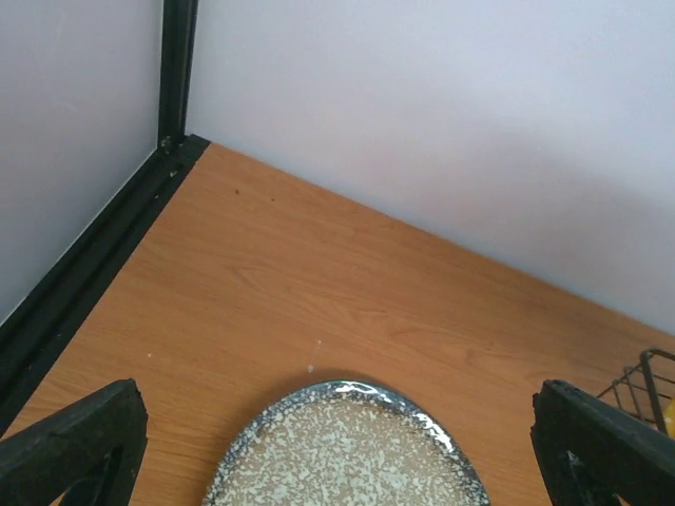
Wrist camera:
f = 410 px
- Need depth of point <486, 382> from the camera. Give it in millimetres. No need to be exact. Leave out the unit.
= 513
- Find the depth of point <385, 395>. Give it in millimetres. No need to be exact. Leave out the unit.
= 429
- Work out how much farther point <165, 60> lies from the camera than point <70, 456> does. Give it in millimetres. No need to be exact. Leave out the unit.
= 453
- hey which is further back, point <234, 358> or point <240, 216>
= point <240, 216>
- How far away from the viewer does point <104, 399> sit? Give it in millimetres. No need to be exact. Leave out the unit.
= 80
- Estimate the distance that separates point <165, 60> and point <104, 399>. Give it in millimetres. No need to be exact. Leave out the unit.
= 548
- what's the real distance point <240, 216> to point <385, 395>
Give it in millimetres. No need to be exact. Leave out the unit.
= 282
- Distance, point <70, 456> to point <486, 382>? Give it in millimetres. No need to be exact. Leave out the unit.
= 518
